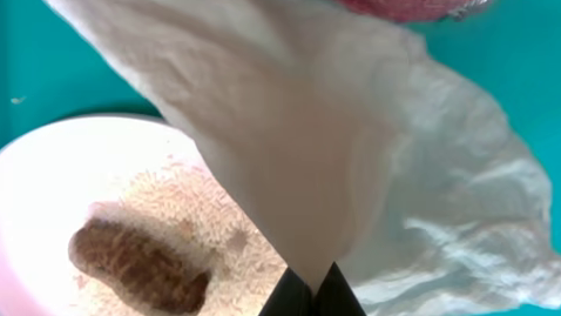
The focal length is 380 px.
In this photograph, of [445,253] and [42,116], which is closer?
[445,253]

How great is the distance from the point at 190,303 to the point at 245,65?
114 millimetres

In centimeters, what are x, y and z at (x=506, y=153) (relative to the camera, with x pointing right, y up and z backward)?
(9.1, 0.2, -14.5)

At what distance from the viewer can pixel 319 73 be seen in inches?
5.66

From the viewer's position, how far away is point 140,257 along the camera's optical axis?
188 millimetres

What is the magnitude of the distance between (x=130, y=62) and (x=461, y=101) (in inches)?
5.06

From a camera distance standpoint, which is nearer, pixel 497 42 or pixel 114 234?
pixel 497 42

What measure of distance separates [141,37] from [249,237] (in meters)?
0.103

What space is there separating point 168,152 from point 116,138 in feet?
0.081

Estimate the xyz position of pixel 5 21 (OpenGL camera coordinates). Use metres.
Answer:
(-0.118, 0.059, -0.172)

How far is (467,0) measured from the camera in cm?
13.0

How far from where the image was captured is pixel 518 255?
0.497 ft

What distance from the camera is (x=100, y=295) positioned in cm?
22.7

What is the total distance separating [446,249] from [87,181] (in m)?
0.170

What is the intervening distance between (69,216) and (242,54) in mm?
133

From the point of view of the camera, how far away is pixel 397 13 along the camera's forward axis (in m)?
0.135

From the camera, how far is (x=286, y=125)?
14.7 cm

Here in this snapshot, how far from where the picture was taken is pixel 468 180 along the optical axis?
5.80 inches

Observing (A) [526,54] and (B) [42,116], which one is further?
(B) [42,116]

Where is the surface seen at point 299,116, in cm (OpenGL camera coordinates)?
(0.8, 1.6, -14.7)

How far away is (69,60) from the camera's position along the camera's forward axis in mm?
175
